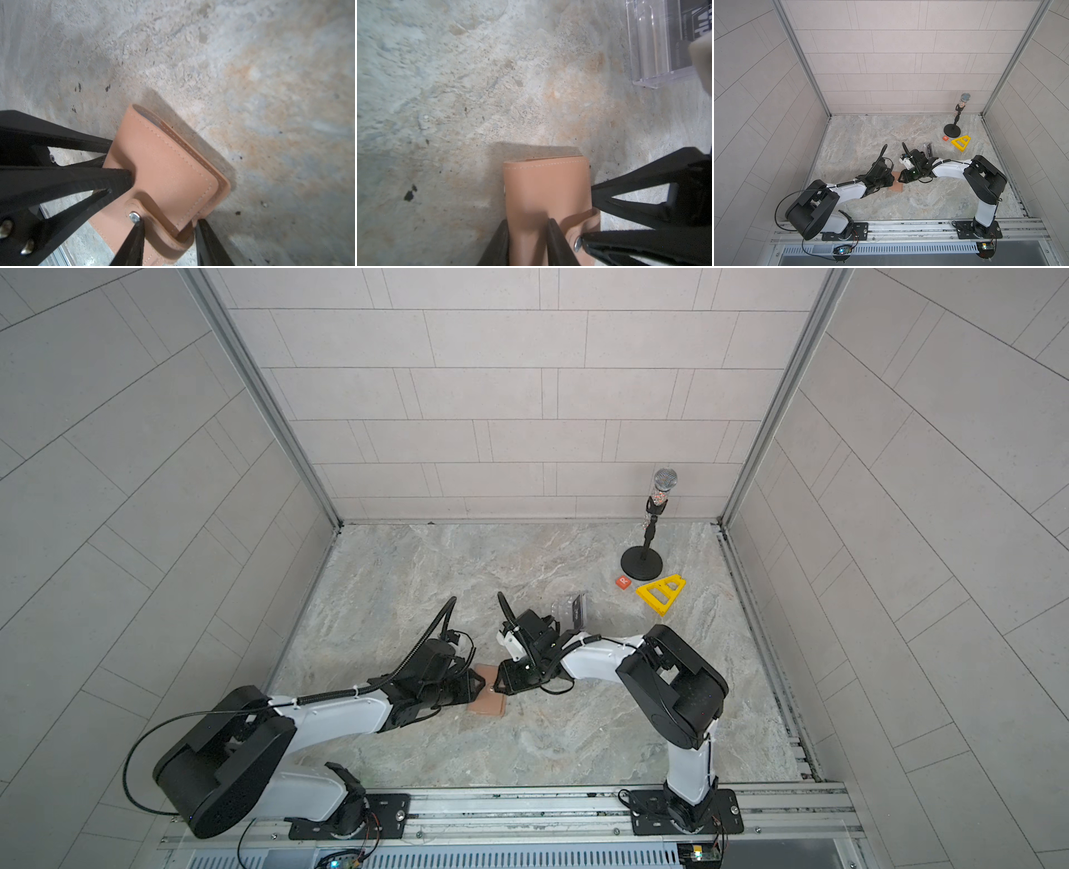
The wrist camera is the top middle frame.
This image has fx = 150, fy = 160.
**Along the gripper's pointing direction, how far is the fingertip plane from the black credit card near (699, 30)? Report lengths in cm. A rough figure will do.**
That'd be 13 cm.

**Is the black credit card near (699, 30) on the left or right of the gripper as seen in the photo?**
It's right for the black credit card near (699, 30).

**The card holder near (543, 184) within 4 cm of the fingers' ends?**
Yep.

